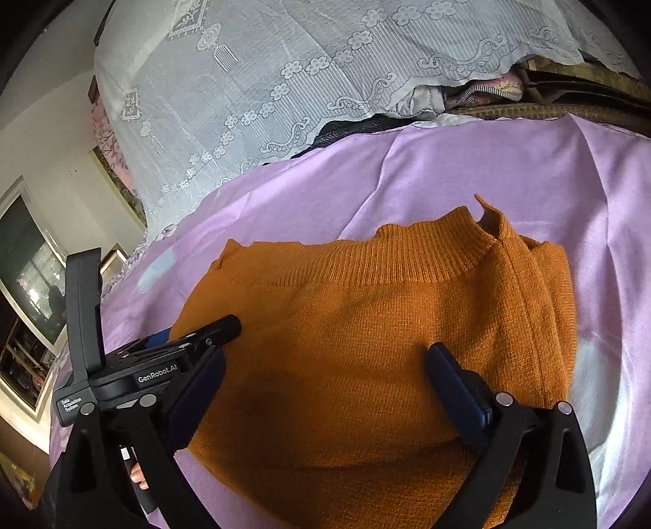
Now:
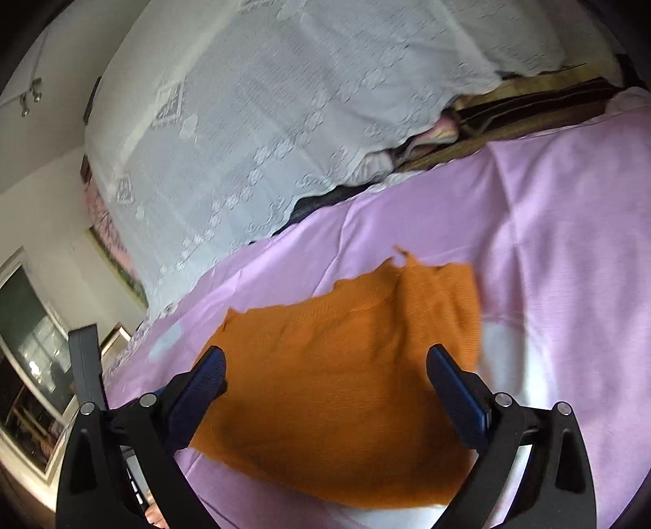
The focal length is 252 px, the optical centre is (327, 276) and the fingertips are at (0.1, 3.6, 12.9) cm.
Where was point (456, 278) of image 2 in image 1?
[555, 268]
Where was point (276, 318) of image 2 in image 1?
[290, 262]
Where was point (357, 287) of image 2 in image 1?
[416, 242]
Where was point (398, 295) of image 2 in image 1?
[487, 276]
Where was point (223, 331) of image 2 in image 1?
[219, 268]
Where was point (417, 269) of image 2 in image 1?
[514, 243]
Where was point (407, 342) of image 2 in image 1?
[503, 348]
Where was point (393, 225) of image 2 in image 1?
[451, 170]
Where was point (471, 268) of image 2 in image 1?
[566, 257]
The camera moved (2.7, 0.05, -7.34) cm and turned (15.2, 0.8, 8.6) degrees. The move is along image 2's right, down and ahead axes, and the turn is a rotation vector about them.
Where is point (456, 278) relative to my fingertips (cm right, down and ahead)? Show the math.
Match in image 1: (555, 268)
Lens distortion: too large to triangulate
Estimated depth ≈ 16.8 cm
Right of the camera ≈ 9.5 cm
Down from the camera ≈ 0.2 cm
From the fingertips = (right, down, depth) - fingertips = (9.5, 0.2, 16.8) - (0.1, 3.6, 12.9) = (9.4, -3.4, 3.9) cm
Between the fingers? no
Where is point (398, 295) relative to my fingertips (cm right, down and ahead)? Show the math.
Match in image 1: (487, 276)
Lens distortion: too large to triangulate
Estimated depth ≈ 18.1 cm
Right of the camera ≈ 5.3 cm
Down from the camera ≈ 1.4 cm
From the fingertips = (right, down, depth) - fingertips = (5.3, 1.4, 18.1) - (0.1, 3.6, 12.9) = (5.2, -2.2, 5.2) cm
Between the fingers? no
